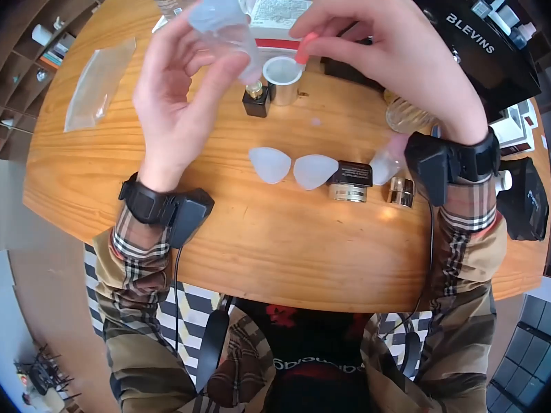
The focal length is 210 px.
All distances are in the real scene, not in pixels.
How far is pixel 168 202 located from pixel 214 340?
1.095ft

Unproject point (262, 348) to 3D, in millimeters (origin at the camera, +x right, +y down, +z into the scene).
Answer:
(-21, 246, 306)

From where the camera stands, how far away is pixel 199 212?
0.643 ft

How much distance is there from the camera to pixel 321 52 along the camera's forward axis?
0.135 m

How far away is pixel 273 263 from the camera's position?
253 mm

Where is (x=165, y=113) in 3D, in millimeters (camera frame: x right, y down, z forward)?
(-77, -66, 124)

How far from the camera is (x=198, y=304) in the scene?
100.7cm

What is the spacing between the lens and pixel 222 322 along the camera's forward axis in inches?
15.59

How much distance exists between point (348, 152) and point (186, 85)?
19.9 centimetres

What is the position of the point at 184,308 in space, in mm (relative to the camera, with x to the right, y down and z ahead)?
(-507, 574, 1015)

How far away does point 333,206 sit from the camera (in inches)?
9.86

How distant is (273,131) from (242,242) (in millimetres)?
143

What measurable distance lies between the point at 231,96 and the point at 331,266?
256 millimetres

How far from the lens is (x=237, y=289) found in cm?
25.4

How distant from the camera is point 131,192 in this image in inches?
6.59

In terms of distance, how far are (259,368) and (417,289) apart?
27.2 cm

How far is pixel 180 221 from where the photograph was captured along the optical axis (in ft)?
0.651

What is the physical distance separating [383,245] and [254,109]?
23.4 centimetres
